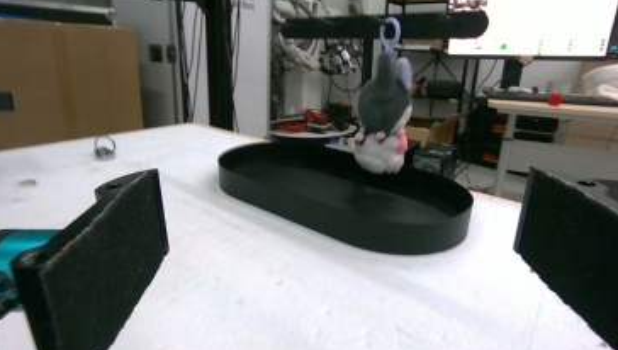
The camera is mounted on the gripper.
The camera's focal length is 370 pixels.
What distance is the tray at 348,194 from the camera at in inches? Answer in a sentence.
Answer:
The tray at 348,194 sits about 16.7 in away.
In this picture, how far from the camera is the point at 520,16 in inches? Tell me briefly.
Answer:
Approximately 58.3 in.
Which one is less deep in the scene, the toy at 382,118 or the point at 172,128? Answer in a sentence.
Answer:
The toy at 382,118 is nearer.
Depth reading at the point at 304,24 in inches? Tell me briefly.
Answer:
17.2 in from the camera.
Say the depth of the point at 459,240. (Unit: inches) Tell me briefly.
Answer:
Around 12.5 in.
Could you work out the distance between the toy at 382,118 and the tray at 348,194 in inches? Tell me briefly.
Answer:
Estimated: 3.9 in.
